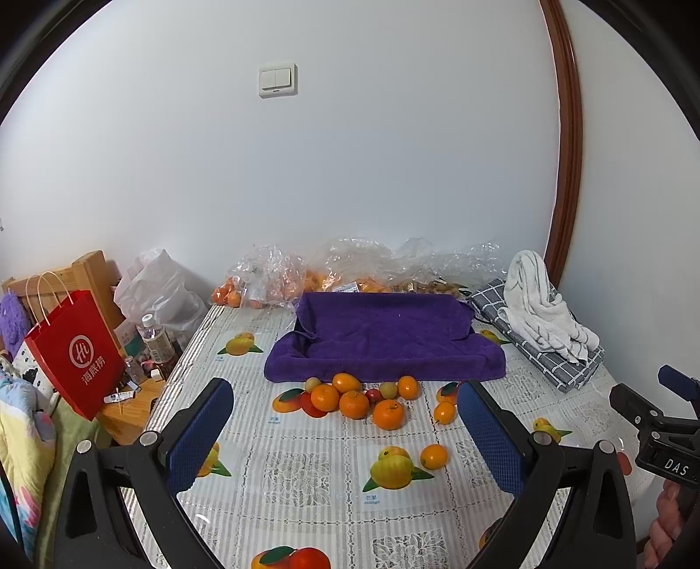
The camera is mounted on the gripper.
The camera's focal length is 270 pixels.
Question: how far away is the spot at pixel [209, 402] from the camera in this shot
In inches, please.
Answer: About 3.3in

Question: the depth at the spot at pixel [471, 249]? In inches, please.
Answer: About 25.4in

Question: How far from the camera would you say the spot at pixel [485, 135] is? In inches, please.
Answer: About 20.1in

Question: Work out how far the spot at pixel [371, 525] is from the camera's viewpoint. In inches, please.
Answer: About 8.6in

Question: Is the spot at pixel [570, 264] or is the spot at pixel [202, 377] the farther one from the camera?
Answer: The spot at pixel [570, 264]

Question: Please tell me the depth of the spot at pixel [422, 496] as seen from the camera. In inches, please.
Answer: About 9.6in

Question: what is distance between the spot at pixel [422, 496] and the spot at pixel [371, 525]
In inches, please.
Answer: About 2.7in

